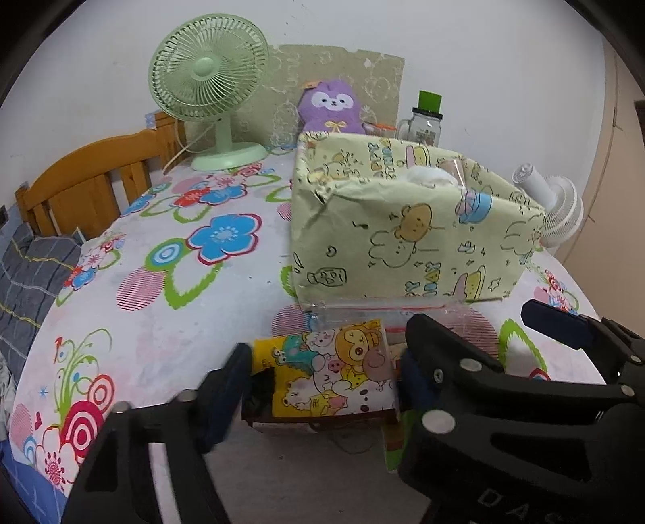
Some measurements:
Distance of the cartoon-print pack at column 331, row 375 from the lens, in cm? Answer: Roughly 10.3 centimetres from the viewpoint.
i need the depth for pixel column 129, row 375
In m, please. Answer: Somewhere near 0.123 metres.
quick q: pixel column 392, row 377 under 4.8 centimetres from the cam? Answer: no
